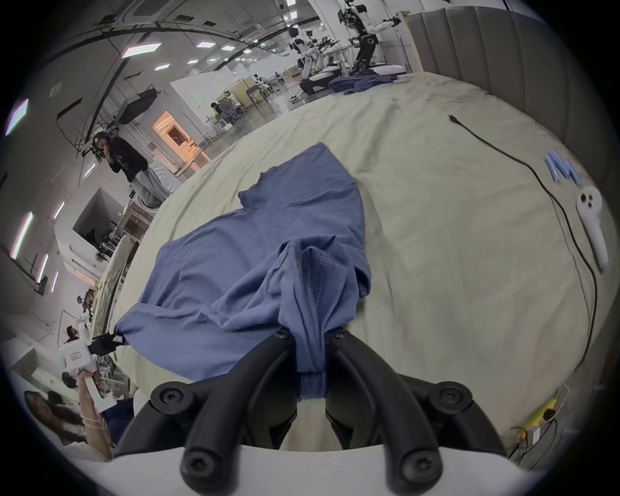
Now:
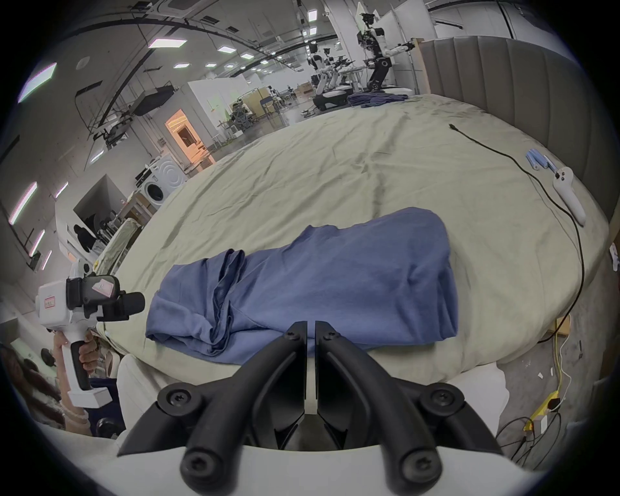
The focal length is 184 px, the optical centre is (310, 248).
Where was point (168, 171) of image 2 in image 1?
[159, 177]
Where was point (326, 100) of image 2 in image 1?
[313, 84]
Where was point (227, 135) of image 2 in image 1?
[216, 130]
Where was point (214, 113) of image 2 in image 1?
[201, 110]
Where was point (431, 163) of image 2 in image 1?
[424, 187]
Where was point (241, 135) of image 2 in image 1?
[231, 128]
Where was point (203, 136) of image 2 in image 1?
[192, 134]
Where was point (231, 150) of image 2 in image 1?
[222, 145]
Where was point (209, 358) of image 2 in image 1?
hidden
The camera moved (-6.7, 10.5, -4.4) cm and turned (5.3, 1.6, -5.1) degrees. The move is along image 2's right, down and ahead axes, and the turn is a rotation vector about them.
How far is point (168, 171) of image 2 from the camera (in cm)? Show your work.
In image 1: (159, 177)
Lens distortion: too large to triangulate
Estimated depth ≈ 221.7 cm
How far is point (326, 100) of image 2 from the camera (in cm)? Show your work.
In image 1: (313, 84)
Lens distortion: too large to triangulate
Estimated depth ≈ 296.9 cm
